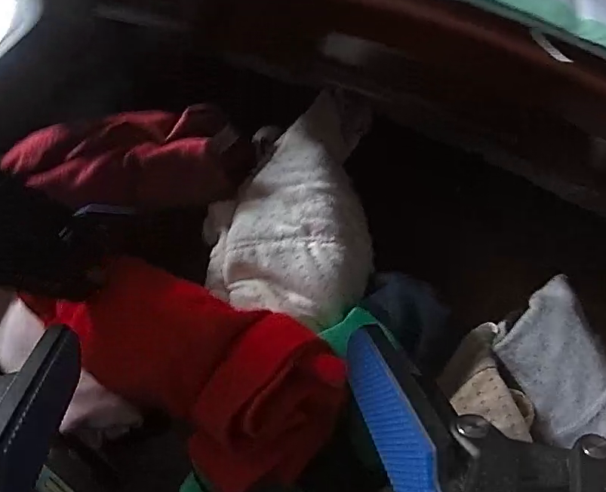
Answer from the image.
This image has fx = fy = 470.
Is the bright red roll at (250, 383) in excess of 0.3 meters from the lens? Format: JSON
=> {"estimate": false}
